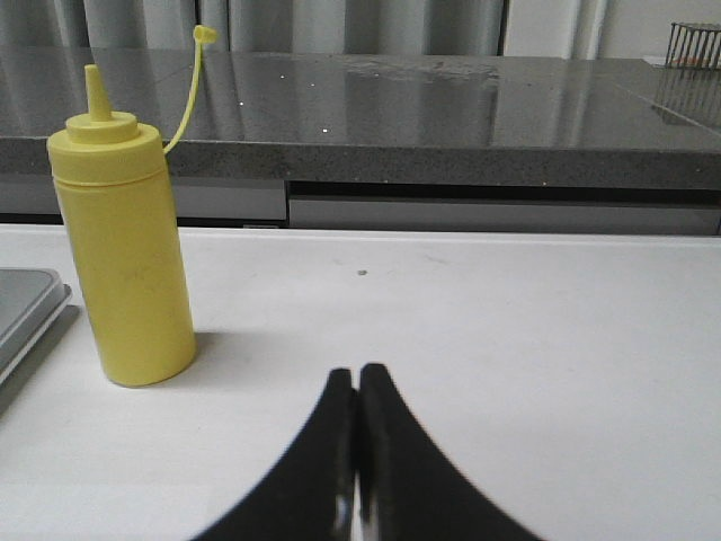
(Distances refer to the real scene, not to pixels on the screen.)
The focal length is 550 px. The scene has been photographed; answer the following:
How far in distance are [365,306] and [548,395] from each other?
0.529ft

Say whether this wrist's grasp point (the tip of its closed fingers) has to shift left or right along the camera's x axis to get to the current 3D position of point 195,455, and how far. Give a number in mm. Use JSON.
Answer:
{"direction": "left", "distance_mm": 97}

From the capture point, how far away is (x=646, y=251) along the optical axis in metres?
0.558

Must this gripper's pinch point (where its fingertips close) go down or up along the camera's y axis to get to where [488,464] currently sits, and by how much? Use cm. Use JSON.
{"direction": "down", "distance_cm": 8.7}

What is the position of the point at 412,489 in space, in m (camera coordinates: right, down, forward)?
(0.007, 0.029, 0.071)

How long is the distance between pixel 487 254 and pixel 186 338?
303mm

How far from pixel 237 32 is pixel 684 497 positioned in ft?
3.413

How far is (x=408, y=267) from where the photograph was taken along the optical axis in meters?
0.525

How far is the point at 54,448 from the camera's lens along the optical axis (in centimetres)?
32.7

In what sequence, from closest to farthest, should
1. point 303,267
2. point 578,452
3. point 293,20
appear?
point 578,452
point 303,267
point 293,20

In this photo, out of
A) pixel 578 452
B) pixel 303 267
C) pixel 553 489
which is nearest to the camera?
pixel 553 489

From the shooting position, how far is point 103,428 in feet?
1.119

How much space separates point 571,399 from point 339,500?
0.339 metres

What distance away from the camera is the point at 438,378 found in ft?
1.268

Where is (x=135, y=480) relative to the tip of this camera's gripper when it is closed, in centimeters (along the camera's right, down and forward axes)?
(-12.5, 9.1, 19.2)

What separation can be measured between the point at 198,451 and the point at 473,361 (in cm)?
19.6

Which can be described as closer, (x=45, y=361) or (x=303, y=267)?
(x=45, y=361)

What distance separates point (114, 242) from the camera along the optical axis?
0.322 metres

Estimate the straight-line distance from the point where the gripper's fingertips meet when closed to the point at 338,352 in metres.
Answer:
0.298

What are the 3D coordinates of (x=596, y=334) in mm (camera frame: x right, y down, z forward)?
(186, 60, 433)

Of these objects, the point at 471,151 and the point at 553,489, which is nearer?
the point at 553,489

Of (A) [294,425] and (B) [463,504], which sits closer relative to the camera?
(B) [463,504]

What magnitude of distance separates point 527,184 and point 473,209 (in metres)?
0.062

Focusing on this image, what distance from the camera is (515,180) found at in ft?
1.820

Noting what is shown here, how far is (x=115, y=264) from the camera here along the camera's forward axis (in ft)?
1.076

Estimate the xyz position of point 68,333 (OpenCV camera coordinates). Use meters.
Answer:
(-0.219, 0.057, 0.425)

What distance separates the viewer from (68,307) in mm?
455
